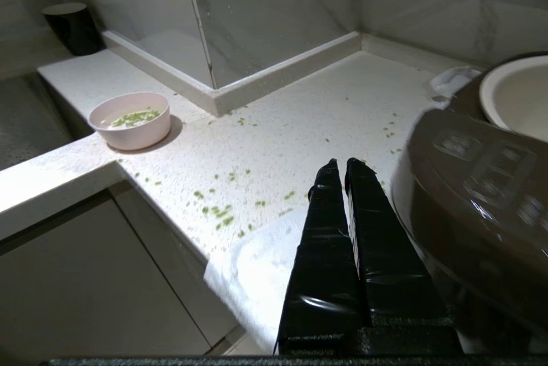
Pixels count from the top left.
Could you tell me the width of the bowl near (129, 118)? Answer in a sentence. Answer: The real-world width of the bowl near (129, 118) is close to 12.3 cm.
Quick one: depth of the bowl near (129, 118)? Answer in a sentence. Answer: From where the picture was taken, the bowl near (129, 118) is about 55.9 cm away.
